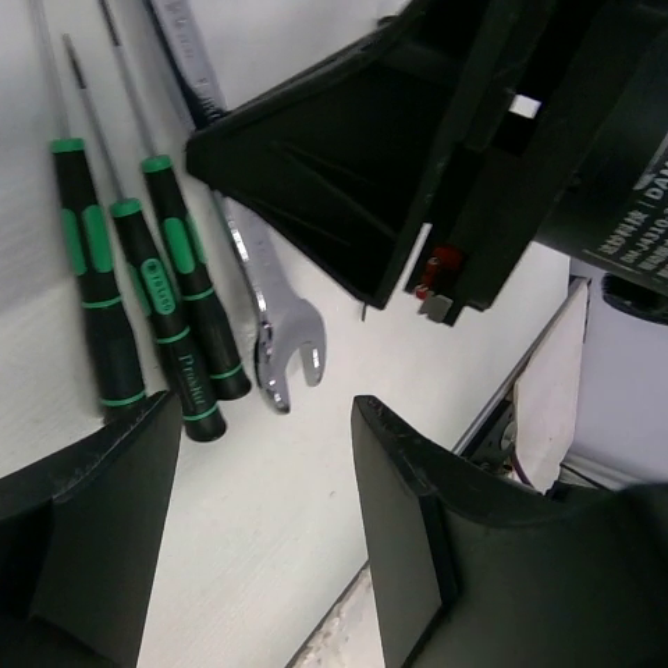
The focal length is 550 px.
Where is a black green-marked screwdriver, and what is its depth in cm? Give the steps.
Pixel: (213, 333)
Edges: (114, 51), (236, 399)
Apparent span = √((236 − 114)² + (399 − 51)²) = 369 px
True span ≈ 13.0 cm
Distance = focal length × true span ÷ apparent span = 550 × 13.0 ÷ 369 = 19.4 cm
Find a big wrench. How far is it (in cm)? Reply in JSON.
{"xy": [290, 323], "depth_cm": 25.1}
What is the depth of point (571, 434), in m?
0.725
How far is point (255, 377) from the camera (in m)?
0.250
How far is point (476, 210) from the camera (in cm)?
12.1
